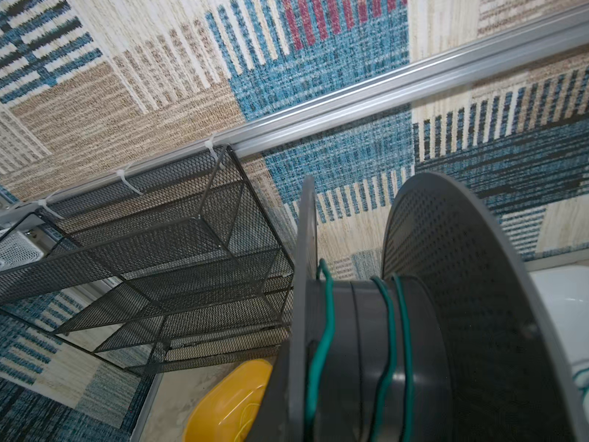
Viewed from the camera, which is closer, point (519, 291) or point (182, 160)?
point (519, 291)

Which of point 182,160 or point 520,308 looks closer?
point 520,308

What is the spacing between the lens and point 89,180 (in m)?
0.386

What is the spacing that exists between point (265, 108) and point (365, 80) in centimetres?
13.0

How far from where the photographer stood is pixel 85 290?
0.502 m

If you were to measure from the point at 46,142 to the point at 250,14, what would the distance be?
328 mm

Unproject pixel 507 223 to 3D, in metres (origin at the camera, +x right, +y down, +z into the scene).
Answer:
(0.383, 0.004, 0.428)

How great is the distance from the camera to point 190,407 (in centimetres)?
48.7

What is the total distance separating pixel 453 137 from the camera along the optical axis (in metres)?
0.342

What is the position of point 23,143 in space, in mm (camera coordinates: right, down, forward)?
(-375, -101, 354)

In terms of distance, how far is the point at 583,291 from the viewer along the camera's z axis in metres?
0.363

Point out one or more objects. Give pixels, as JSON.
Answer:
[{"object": "black mesh shelf", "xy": [136, 268]}]

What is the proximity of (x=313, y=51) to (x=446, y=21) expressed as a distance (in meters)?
0.149

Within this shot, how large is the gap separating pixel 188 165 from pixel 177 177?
0.026 m

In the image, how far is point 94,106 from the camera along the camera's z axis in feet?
1.053

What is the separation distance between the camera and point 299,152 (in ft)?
1.185

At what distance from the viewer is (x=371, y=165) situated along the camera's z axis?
1.224 feet

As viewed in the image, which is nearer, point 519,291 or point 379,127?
point 519,291
